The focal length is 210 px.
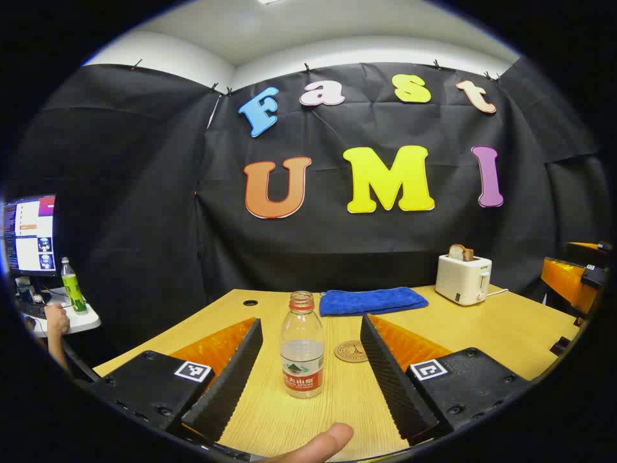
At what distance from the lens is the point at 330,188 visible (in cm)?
74.7

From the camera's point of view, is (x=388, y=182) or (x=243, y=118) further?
(x=243, y=118)

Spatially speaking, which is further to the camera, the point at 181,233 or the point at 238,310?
the point at 181,233

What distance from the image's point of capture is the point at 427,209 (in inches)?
26.16

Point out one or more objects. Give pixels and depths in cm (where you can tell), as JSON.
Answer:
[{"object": "uncapped water bottle", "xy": [302, 347]}, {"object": "coaster", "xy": [350, 350], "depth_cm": 34.5}]

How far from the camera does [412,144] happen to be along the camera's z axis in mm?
681

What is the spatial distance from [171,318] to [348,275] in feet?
2.49

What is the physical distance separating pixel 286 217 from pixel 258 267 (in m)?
0.26

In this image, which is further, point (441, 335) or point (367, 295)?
point (367, 295)

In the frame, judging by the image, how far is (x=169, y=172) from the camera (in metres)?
0.70

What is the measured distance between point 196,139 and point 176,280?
29.96 inches

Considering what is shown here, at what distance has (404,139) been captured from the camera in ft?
2.26

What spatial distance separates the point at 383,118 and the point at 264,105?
601mm

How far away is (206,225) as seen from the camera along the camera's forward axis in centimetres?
83.0

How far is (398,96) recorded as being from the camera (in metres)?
0.70

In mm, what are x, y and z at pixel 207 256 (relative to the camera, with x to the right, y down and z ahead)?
(-443, 125, 823)

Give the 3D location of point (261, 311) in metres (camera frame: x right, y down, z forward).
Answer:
(-0.145, 0.275, 0.571)

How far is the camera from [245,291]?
2.486 feet
